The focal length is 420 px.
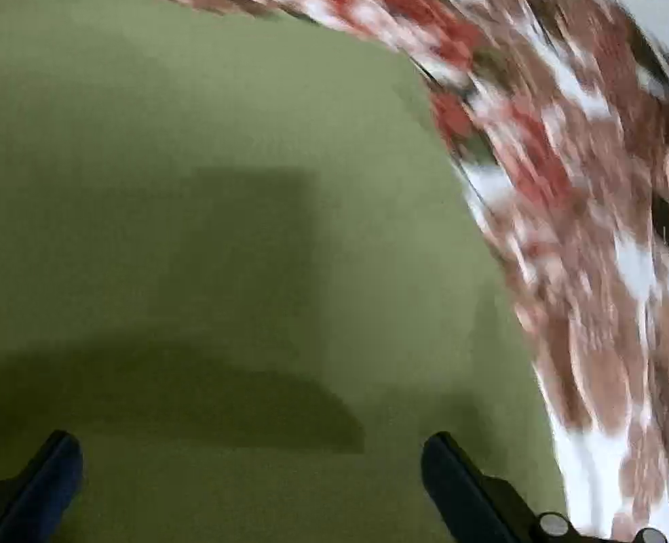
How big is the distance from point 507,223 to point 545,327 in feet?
0.250

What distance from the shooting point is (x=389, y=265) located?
18.0 cm

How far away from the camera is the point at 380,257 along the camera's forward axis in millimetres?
181

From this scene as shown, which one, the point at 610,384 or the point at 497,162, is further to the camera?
the point at 497,162

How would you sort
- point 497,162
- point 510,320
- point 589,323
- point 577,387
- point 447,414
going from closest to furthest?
point 447,414, point 510,320, point 577,387, point 589,323, point 497,162

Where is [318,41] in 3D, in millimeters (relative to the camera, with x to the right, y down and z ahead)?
(-4, -148, 239)

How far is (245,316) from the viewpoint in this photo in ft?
0.488

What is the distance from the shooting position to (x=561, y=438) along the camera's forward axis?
0.665 feet

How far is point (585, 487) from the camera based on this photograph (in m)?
0.194

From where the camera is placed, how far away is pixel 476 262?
0.201 metres

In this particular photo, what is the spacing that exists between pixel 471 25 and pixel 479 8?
6.2 centimetres

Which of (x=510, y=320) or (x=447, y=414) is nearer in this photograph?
(x=447, y=414)

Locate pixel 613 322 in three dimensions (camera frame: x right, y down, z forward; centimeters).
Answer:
(22.6, 3.1, 27.6)

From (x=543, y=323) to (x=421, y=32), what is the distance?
0.298 meters

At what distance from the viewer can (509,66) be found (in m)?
0.394

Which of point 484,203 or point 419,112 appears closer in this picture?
point 419,112

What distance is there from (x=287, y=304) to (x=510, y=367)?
10.7cm

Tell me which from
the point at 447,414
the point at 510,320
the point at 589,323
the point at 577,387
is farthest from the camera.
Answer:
the point at 589,323

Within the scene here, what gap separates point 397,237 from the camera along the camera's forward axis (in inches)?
7.45

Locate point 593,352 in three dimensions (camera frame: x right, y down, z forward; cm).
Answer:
(18.5, 4.9, 24.8)

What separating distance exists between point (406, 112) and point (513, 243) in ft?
0.364

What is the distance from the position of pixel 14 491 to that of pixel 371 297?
142 mm

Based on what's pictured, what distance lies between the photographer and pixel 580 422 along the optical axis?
0.703 ft
